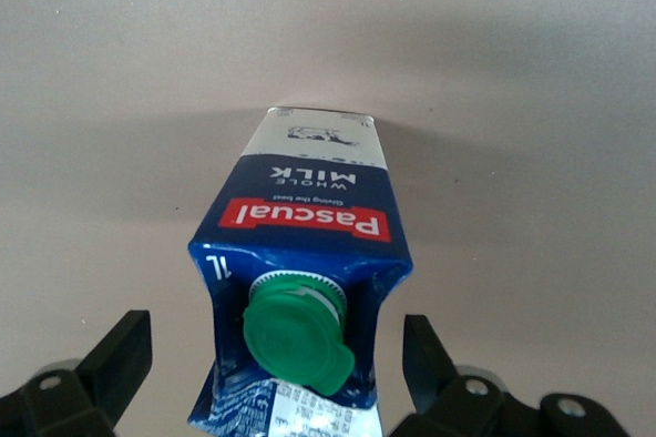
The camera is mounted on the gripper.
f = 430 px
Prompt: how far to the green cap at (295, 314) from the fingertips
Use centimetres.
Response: 5.0 centimetres

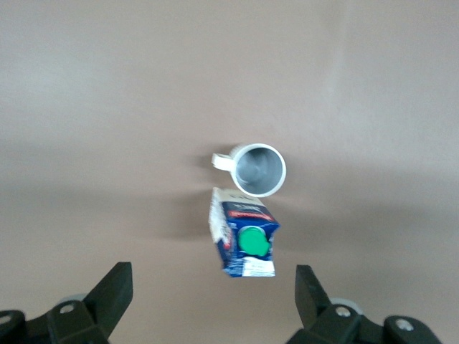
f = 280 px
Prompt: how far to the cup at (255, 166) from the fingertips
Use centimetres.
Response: 36.8 centimetres

